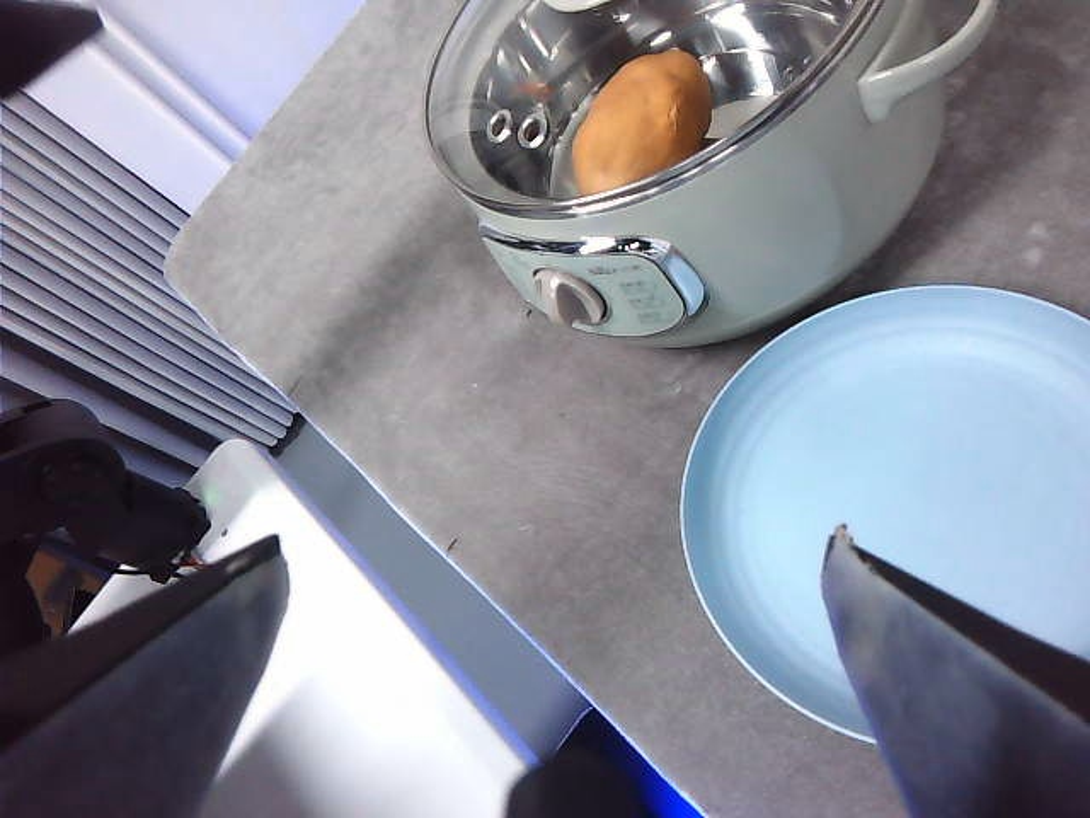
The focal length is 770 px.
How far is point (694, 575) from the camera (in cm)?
35.2
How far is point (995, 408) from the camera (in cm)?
33.8
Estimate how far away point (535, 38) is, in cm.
43.0
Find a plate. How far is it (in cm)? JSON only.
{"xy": [920, 496], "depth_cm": 33.6}
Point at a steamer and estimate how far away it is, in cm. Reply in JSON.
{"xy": [716, 203], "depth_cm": 32.0}
